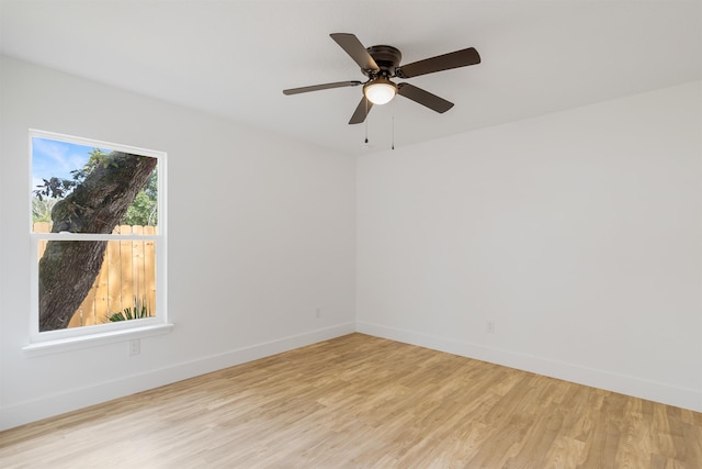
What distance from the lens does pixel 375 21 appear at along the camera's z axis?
2014 mm

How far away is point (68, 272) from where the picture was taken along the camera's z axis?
111 inches

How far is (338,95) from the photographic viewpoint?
3.00m

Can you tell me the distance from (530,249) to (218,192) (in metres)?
3.22

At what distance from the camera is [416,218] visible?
15.0ft

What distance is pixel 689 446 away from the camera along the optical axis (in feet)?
7.52

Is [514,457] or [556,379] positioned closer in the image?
[514,457]

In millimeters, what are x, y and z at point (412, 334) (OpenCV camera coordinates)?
(782, 1260, 4520)

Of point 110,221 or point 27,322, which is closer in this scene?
point 27,322

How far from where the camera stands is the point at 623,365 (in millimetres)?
3094

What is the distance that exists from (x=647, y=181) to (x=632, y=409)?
6.05ft

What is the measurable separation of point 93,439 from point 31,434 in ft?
1.49

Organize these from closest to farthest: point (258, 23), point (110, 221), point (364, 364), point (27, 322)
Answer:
1. point (258, 23)
2. point (27, 322)
3. point (110, 221)
4. point (364, 364)

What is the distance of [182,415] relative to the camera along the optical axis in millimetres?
2635

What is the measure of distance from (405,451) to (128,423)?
192cm

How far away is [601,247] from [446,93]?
6.44 feet

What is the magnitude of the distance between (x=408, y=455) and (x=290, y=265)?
257 centimetres

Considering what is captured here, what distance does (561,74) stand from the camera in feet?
8.73

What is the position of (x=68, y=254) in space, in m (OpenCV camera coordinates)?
(-2.23, 0.16, 2.82)

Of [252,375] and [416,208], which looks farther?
[416,208]

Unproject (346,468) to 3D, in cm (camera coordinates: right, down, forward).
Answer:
(-3, 134, 205)

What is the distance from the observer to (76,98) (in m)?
2.75

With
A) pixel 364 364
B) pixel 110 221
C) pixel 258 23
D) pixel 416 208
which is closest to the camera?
pixel 258 23
